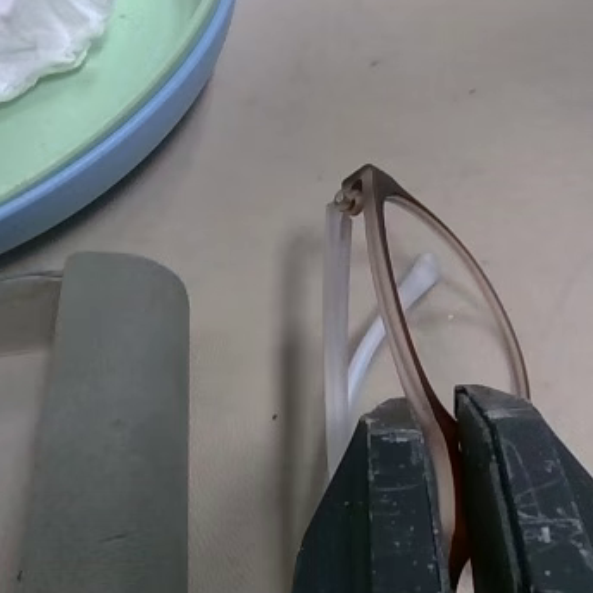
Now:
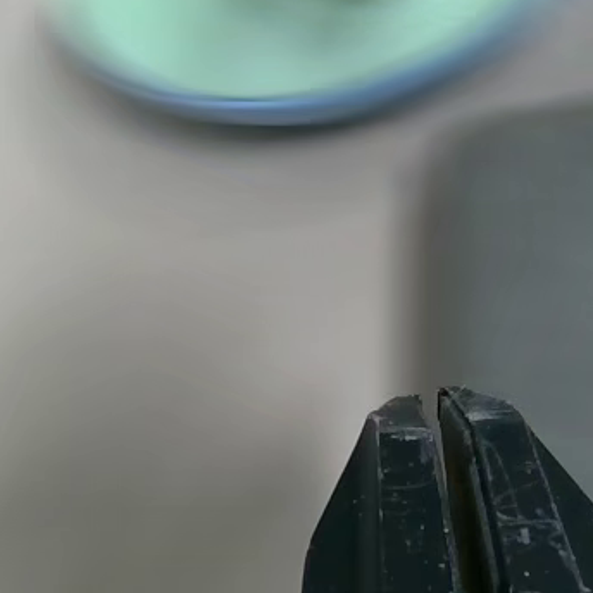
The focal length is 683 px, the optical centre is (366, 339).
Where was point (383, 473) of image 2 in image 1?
on the gripper
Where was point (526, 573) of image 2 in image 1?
on the gripper
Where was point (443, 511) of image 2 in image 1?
on the gripper
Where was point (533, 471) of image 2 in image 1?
on the gripper
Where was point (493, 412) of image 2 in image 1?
on the gripper
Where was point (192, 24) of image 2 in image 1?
out of view
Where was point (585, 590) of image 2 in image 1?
on the gripper
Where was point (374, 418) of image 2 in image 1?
on the gripper
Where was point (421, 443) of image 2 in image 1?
on the gripper
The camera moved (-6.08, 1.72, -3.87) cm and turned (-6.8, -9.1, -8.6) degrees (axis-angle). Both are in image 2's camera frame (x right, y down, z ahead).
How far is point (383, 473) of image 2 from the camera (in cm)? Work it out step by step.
In image 1: it moves with the camera, so can't triangulate
Estimated depth ≈ 7.5 cm
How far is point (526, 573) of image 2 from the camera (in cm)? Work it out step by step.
In image 1: it moves with the camera, so can't triangulate
Estimated depth ≈ 6.4 cm
